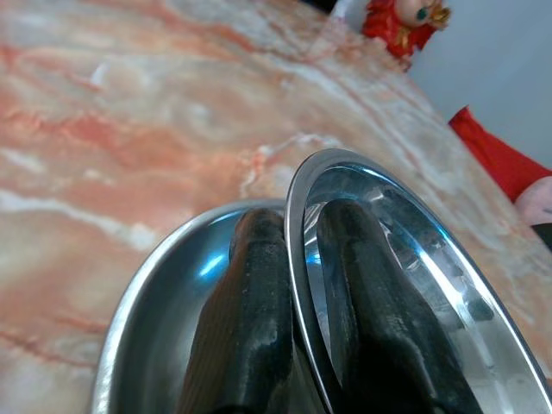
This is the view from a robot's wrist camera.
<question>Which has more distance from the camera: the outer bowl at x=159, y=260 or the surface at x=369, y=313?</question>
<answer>the outer bowl at x=159, y=260</answer>
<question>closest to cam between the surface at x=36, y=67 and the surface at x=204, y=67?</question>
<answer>the surface at x=36, y=67</answer>
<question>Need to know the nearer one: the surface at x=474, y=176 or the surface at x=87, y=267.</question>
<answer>the surface at x=87, y=267</answer>
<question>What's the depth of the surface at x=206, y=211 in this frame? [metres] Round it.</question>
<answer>roughly 0.19 m</answer>
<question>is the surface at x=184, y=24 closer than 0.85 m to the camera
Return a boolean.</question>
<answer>true</answer>
